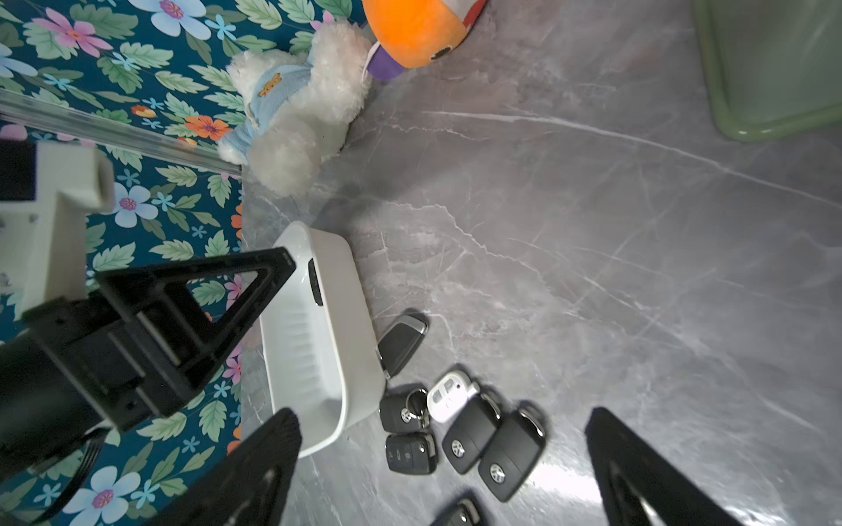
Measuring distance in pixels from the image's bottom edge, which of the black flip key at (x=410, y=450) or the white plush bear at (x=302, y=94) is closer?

the black flip key

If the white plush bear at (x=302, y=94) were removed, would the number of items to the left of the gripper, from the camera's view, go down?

yes

